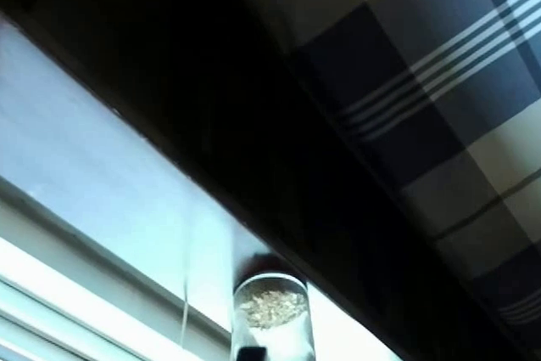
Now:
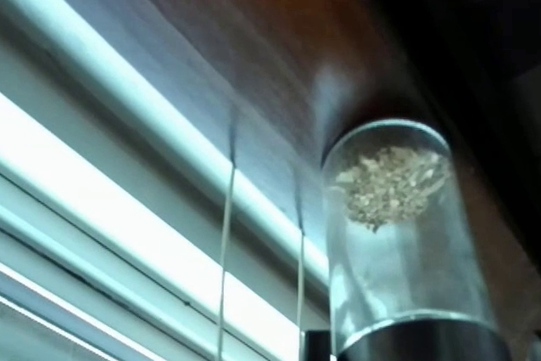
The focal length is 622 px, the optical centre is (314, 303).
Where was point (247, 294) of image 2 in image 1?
out of view
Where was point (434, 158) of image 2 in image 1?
[294, 296]
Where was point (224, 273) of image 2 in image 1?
[182, 350]
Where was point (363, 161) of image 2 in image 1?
[254, 298]
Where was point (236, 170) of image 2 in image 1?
[186, 300]
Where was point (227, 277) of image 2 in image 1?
[189, 356]
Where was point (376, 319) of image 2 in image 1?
out of view
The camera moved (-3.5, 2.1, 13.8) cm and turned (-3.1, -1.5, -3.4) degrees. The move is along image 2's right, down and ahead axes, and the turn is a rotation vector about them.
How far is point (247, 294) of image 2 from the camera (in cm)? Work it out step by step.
Same point in image 1: out of view, so can't triangulate
Depth ≈ 31.3 cm
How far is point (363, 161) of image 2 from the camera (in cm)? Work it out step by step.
Same point in image 1: (254, 298)
Lens distortion: small
With the camera's turn undone = (254, 298) rotated by (3.1, 1.5, 3.4) degrees = (272, 261)
Parallax in y = 261 − 161 = 100 px
Pixels from centre = 261 − 303 = -42 px
Depth = (focal length × move down − pixels from centre × move ahead) / parallax = (622 × 2.1 − (-42) × 13.8) / 100 = (1306.2 − (-579.6)) / 100 = 1885.8 / 100 = 18.9 cm
